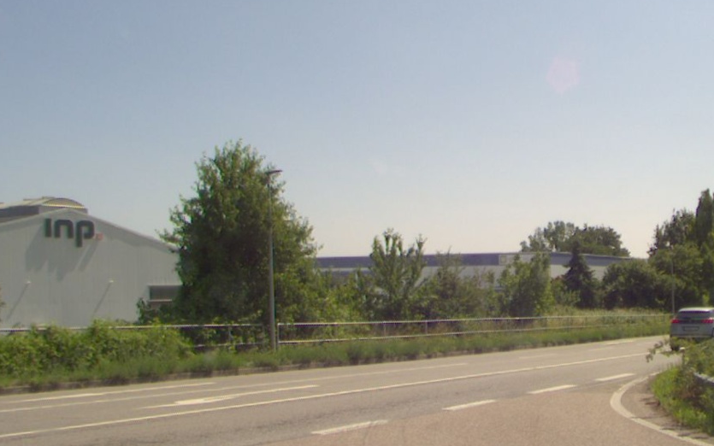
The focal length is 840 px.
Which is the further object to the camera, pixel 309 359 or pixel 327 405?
pixel 309 359

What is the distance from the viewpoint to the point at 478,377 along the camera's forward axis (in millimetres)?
19435

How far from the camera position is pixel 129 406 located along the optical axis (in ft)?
46.9

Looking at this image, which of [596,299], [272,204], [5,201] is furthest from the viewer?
[596,299]

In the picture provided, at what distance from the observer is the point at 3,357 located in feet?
68.9

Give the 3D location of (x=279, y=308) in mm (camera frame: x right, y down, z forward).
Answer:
(-2655, 2900, 29804)

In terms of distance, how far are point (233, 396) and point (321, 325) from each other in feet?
51.4

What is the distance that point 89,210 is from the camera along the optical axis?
61.3m

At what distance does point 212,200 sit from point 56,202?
34.9 metres

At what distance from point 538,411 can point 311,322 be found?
20.0m

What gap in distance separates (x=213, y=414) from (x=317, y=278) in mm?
20168

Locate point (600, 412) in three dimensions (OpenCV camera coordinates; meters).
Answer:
(3.61, 2.69, 11.94)

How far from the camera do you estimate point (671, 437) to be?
9.24m

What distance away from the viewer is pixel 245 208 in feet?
94.1

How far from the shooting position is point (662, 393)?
1300 cm

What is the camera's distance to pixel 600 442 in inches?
359

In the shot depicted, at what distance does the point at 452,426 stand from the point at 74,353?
14.3m

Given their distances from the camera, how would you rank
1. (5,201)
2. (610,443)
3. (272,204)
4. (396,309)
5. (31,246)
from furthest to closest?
(5,201) > (31,246) > (396,309) > (272,204) > (610,443)

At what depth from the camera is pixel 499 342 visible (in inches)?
1373

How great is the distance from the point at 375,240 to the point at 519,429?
27.6 meters

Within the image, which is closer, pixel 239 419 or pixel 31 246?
pixel 239 419

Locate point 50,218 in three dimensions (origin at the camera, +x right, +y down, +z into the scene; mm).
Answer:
(-19782, -144, 58443)

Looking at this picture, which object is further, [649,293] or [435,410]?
[649,293]
